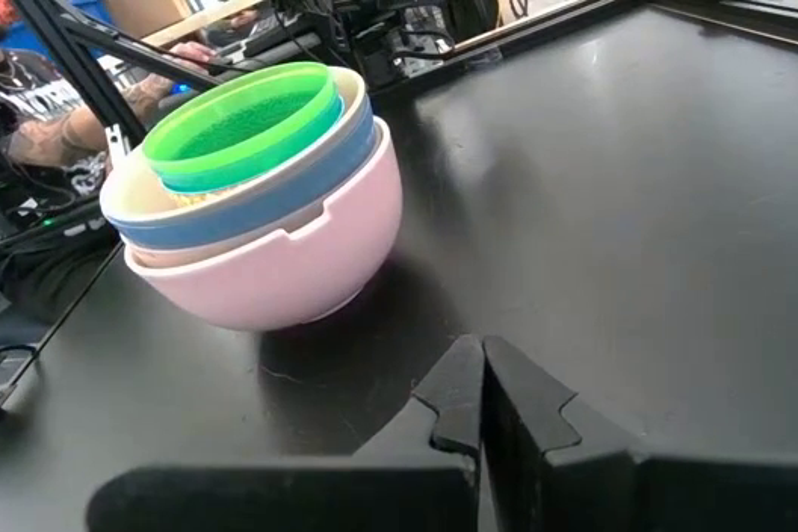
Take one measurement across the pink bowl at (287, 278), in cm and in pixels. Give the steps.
True size ≈ 15.2 cm
Opposite edges: (178, 305), (400, 191)
Apparent size = √((400 − 178)² + (305 − 191)²) = 250 px
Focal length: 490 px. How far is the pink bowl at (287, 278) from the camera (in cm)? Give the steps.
Depth = focal length × true size / apparent size = 490 × 15.2 / 250 = 29.8 cm
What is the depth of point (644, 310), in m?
0.272
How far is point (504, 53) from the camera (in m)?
0.749
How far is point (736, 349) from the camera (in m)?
0.234
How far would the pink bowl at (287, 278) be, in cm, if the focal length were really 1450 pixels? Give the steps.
Depth = focal length × true size / apparent size = 1450 × 15.2 / 250 = 88.2 cm
